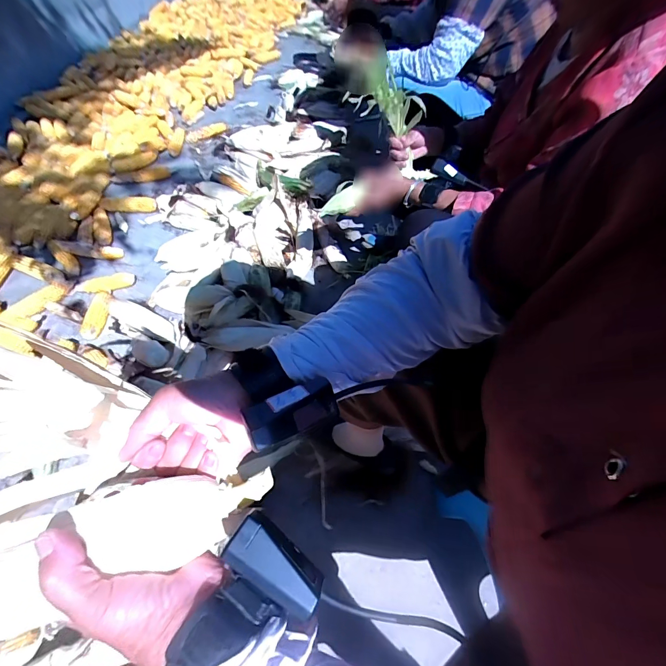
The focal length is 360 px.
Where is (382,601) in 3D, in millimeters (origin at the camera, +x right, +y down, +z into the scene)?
(86, 460, 617)

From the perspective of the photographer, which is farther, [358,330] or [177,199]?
[177,199]

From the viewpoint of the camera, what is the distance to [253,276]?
0.978 metres

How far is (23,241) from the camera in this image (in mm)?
1145

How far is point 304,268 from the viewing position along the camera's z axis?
42.69 inches

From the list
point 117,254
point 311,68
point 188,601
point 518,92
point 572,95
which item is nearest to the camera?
point 188,601

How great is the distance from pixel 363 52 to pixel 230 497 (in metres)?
2.070

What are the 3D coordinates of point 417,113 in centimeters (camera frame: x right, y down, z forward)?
(15.9, -41.4, 67.6)

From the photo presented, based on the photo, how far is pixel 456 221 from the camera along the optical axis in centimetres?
33.7

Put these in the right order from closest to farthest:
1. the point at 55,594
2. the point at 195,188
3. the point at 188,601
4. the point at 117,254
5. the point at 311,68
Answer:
the point at 55,594 < the point at 188,601 < the point at 117,254 < the point at 195,188 < the point at 311,68

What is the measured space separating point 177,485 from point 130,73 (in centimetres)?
244.6

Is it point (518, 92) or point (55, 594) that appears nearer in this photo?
point (55, 594)

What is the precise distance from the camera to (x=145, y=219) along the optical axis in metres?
1.258

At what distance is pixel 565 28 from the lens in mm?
589

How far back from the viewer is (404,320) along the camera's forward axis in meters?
0.321

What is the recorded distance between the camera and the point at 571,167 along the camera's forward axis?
21.2 centimetres

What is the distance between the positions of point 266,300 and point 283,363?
63.8cm

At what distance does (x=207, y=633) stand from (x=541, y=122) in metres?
0.789

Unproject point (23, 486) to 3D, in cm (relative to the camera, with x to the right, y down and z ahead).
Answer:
(-21.6, 10.8, 25.2)

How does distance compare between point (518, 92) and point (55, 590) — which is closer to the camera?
point (55, 590)

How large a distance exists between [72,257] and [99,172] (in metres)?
0.517

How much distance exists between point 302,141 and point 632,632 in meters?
1.619

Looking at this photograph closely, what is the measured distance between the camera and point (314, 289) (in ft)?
3.414
